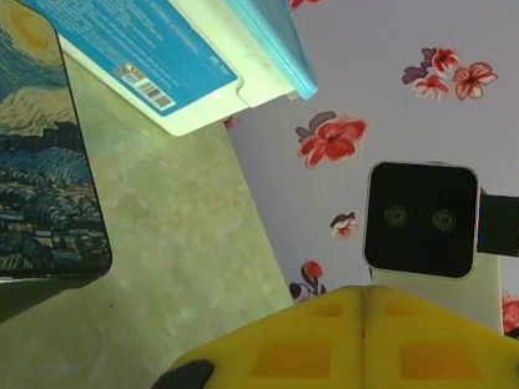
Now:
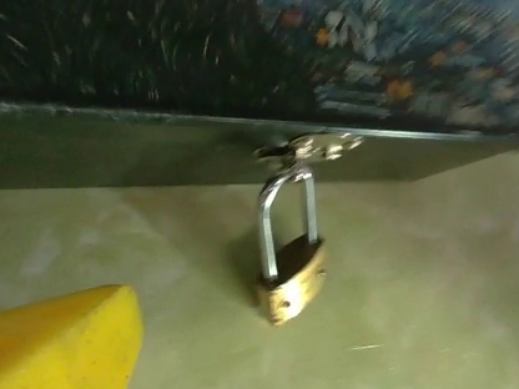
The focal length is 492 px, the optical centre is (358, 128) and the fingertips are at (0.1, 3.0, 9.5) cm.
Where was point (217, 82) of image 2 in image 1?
out of view
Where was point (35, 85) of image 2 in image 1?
out of view
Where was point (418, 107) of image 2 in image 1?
out of view
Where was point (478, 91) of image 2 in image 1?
[14, 243]
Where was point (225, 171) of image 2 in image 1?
out of view
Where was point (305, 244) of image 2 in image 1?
out of view
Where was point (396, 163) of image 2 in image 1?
out of view
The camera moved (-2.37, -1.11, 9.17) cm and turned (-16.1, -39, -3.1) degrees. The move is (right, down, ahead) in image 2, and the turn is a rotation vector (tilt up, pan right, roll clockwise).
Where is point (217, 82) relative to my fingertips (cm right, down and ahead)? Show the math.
Match in image 1: out of view, so can't triangulate
Depth ≈ 11.6 cm
Right of the camera = (x - centre x) * depth / focal length = (217 - 358) * 11.6 / 492 = -3.3 cm
Down from the camera = (y - centre y) * depth / focal length = (82 - 128) * 11.6 / 492 = -1.1 cm
Offset = (right, down, depth) - fingertips = (-3.3, -1.1, 11.6) - (0.1, 3.0, 9.5) = (-3.4, -4.1, 2.1) cm
Between the fingers? no
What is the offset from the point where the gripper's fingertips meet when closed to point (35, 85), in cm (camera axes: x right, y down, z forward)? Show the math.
Match in image 1: out of view, so can't triangulate
Depth ≈ 9.2 cm
Right of the camera = (x - centre x) * depth / focal length = (35 - 358) * 9.2 / 492 = -6.0 cm
Down from the camera = (y - centre y) * depth / focal length = (85 - 128) * 9.2 / 492 = -0.8 cm
Offset = (right, down, depth) - fingertips = (-6.0, -0.8, 9.2) - (0.1, 3.0, 9.5) = (-6.1, -3.8, -0.3) cm
Between the fingers? no
